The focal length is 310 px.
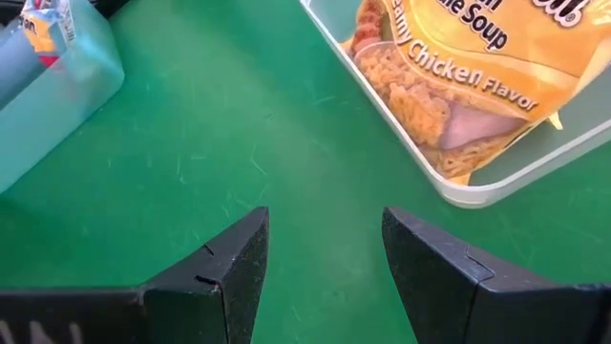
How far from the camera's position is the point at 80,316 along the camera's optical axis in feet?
0.111

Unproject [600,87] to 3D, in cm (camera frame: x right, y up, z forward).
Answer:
(16.4, 4.7, 17.0)

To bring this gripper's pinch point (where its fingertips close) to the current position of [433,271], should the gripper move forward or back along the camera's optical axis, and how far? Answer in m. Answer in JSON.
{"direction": "back", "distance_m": 0.034}

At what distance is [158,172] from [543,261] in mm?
298

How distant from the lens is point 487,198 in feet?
0.455

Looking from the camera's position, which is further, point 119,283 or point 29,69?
point 29,69

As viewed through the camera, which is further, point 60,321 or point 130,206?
point 130,206

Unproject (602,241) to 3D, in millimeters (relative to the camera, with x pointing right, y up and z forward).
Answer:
(146, -33, 150)

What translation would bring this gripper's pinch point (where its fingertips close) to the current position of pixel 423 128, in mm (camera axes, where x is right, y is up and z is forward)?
(52, 42, 53)

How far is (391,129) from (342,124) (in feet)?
0.123

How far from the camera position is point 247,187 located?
0.246 m

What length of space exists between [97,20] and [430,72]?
461mm

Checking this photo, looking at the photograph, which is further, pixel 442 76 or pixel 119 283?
pixel 119 283

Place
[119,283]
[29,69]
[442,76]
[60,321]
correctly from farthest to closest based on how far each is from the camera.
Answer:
[29,69]
[119,283]
[442,76]
[60,321]

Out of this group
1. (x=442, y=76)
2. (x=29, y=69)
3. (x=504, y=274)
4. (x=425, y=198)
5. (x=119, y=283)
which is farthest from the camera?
(x=29, y=69)

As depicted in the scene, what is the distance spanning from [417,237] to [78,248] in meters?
0.337

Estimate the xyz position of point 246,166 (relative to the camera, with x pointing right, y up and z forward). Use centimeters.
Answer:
(-4.7, 0.5, 25.4)

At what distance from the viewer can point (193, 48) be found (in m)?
0.347

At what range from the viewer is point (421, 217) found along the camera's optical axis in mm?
187

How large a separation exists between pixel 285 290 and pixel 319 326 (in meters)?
0.031

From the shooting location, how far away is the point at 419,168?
19.8 cm

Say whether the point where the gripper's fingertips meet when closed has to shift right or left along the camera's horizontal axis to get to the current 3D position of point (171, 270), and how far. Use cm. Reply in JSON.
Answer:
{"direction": "left", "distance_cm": 3.8}

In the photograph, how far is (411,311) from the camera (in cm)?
8.7

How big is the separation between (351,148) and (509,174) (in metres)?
0.097

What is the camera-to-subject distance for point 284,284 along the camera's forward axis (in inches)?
8.11

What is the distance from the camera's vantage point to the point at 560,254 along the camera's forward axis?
154 millimetres

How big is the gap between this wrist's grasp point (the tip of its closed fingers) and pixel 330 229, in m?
0.100
